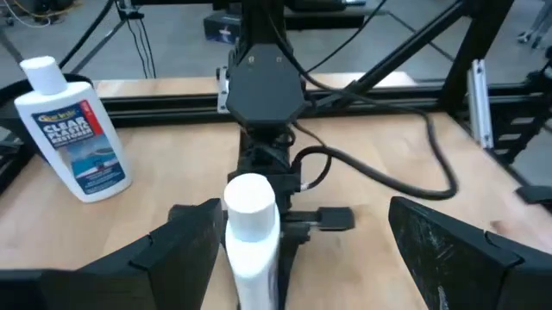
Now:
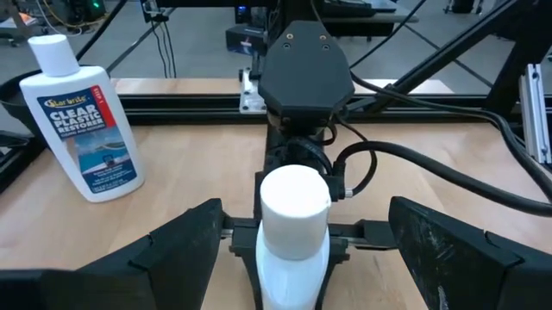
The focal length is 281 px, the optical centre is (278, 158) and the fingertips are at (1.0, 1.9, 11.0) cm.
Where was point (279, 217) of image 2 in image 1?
[238, 213]
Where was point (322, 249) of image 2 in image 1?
[272, 233]
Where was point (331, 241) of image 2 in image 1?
[289, 226]
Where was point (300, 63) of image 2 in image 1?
[262, 83]
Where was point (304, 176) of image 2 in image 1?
[255, 182]
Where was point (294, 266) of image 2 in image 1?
[251, 246]
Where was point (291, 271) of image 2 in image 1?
[249, 249]
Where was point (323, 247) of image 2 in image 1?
[273, 231]
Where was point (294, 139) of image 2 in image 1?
[259, 144]
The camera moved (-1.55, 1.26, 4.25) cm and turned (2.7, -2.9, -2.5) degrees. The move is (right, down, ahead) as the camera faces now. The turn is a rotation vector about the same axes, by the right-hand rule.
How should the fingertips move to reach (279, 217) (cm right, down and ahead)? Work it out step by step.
Match in image 1: (238, 213)
Lens distortion: small
With the camera's turn undone = (238, 213) rotated by (-2.7, 2.9, 2.5) degrees = (249, 225)
Shift in x = 249 - 279 = -30 px
Pixels from centre = 249 - 278 = -29 px
Depth = (focal length * move right - pixels from centre * move ahead) / shift = (281 * (-1.55) - (-29) * 4.25) / (-30) = (-435.55 - (-123.25)) / (-30) = -312.3 / (-30) = 10.4 cm
Right of the camera = (x - centre x) * depth / focal length = (279 - 278) * 10.4 / 281 = 0.0 cm
Down from the camera = (y - centre y) * depth / focal length = (217 - 158) * 10.4 / 281 = 2.2 cm
Offset = (right, down, depth) - fingertips = (0.0, 2.2, 10.4) - (1.0, 1.9, 11.0) = (-1.0, 0.3, -0.6) cm
Between the fingers? yes
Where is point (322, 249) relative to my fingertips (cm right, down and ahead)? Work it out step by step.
Match in image 1: (272, 233)
Lens distortion: small
With the camera's turn undone = (272, 233) rotated by (-2.7, 2.9, 2.5) degrees = (283, 247)
Shift in x = 283 - 322 = -39 px
Pixels from centre = 283 - 278 = 5 px
Depth = (focal length * move right - pixels from centre * move ahead) / shift = (281 * (-1.55) - 5 * 4.25) / (-39) = (-435.55 - 21.25) / (-39) = -456.8 / (-39) = 11.7 cm
Right of the camera = (x - centre x) * depth / focal length = (322 - 278) * 11.7 / 281 = 1.8 cm
Down from the camera = (y - centre y) * depth / focal length = (249 - 158) * 11.7 / 281 = 3.8 cm
Offset = (right, down, depth) - fingertips = (1.8, 3.8, 11.7) - (1.0, 1.9, 11.0) = (0.8, 1.9, 0.7) cm
Between the fingers? no
